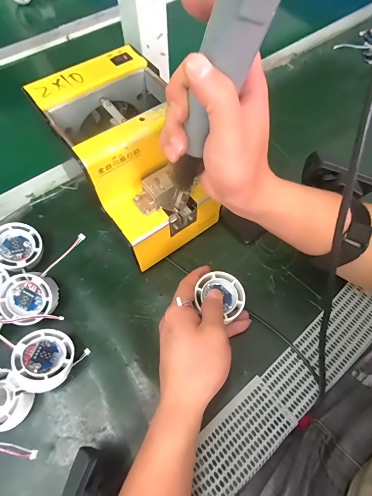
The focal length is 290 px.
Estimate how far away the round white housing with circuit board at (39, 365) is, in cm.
29.2
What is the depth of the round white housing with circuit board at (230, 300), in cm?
30.8
